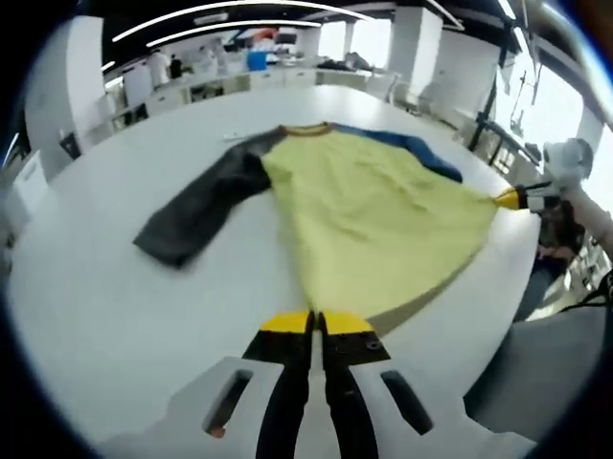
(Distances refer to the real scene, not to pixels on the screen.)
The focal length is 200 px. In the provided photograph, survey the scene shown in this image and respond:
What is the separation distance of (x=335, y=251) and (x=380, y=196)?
0.129 meters

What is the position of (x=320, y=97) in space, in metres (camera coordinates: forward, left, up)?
(0.717, -0.026, 0.529)

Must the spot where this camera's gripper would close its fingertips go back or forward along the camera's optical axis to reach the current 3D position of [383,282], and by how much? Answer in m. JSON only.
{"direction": "forward", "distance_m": 0.061}

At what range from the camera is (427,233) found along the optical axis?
234 millimetres

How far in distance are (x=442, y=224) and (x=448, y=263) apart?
65mm

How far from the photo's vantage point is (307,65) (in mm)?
2155

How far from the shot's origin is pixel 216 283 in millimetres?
181

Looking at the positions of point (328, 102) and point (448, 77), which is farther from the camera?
point (448, 77)

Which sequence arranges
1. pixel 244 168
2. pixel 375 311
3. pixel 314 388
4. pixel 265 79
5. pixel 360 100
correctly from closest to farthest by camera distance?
pixel 314 388
pixel 375 311
pixel 244 168
pixel 360 100
pixel 265 79

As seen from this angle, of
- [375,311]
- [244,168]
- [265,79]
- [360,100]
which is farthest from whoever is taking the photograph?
[265,79]

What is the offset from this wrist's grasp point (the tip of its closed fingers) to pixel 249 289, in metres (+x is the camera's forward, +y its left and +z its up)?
(0.058, 0.059, -0.011)

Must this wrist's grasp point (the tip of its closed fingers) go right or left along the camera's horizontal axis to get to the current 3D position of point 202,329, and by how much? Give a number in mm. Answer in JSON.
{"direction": "left", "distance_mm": 99}

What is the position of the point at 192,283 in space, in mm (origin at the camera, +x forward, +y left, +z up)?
(177, 126, -60)

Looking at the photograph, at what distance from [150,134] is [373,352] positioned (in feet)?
2.559

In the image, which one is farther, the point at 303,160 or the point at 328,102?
the point at 328,102

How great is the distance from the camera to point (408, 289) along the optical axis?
0.183 m

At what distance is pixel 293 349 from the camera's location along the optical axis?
74mm

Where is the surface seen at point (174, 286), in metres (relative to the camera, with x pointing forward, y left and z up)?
(0.171, 0.147, -0.064)

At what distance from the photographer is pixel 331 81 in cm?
245.5

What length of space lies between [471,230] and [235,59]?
2.452 meters

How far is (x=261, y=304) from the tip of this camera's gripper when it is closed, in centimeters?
7.1

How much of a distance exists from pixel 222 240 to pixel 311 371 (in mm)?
167

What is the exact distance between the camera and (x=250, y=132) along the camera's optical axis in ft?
1.376

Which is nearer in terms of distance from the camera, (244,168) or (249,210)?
(249,210)

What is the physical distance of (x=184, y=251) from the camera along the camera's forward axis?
195 mm

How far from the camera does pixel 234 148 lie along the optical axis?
340mm

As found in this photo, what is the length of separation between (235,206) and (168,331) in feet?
0.581
